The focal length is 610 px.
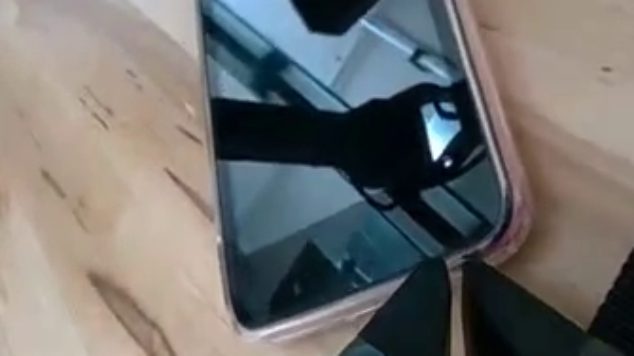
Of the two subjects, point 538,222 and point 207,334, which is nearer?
point 538,222

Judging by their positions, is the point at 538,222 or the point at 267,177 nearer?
the point at 538,222

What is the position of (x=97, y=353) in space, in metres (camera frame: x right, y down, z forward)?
(-0.063, 0.051, 0.188)

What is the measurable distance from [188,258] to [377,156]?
67mm

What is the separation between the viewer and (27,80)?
0.261 m

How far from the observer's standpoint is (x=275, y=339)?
0.144 meters

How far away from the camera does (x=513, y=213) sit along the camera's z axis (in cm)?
10.8

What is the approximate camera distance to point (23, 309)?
221 mm

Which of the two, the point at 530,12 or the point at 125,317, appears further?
the point at 125,317

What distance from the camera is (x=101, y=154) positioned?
0.211 m

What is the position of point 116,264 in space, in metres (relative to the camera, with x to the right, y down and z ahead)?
(-0.059, 0.026, 0.192)

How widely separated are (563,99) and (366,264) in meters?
0.051

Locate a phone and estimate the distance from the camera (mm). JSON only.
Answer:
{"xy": [341, 82], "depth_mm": 143}

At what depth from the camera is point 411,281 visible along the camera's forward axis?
0.302 ft

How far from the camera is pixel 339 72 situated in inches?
5.66

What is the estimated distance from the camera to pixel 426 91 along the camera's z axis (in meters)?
0.126

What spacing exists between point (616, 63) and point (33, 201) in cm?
20.4

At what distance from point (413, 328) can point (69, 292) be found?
15.9 centimetres
